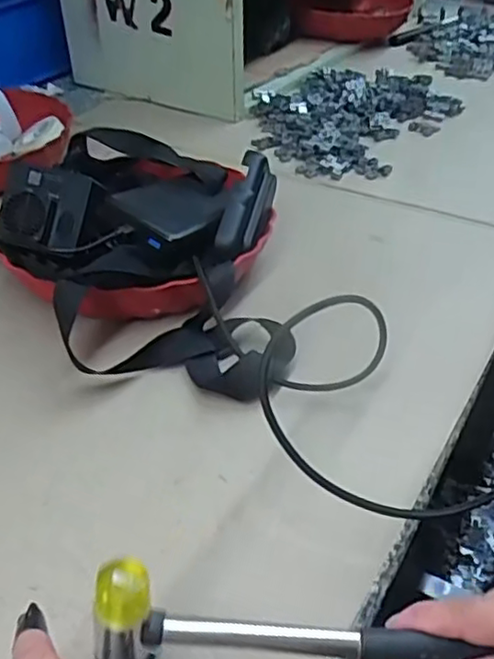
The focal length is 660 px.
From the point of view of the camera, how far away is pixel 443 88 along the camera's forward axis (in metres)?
0.988

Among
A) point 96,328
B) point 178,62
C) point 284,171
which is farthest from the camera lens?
point 178,62

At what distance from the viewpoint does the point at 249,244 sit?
0.569 meters

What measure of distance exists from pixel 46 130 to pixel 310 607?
66.6cm

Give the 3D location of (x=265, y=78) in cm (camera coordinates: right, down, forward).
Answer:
(2.9, -38.0, 102.9)

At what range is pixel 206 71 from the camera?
929 millimetres

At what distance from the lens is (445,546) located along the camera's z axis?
0.661 metres

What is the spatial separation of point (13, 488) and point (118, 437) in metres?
0.075

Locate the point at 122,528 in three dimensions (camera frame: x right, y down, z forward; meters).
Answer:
(-0.075, 0.120, 0.394)

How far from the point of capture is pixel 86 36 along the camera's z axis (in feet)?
3.269

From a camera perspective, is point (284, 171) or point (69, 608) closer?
point (69, 608)

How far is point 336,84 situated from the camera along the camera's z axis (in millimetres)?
977

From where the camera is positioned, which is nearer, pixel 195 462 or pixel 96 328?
pixel 195 462

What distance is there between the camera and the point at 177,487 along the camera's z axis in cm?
41.7

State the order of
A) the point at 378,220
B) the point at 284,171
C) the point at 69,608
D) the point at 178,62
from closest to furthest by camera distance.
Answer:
the point at 69,608 < the point at 378,220 < the point at 284,171 < the point at 178,62

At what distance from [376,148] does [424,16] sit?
27.76 inches

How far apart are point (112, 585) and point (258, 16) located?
1006 millimetres

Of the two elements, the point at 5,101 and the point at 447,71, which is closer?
the point at 5,101

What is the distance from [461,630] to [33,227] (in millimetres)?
447

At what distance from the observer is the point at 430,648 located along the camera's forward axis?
0.293 meters

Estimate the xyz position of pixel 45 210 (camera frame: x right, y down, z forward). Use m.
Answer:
(-0.170, -0.099, 0.567)

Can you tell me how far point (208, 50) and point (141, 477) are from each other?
0.673 m

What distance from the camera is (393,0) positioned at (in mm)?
1238
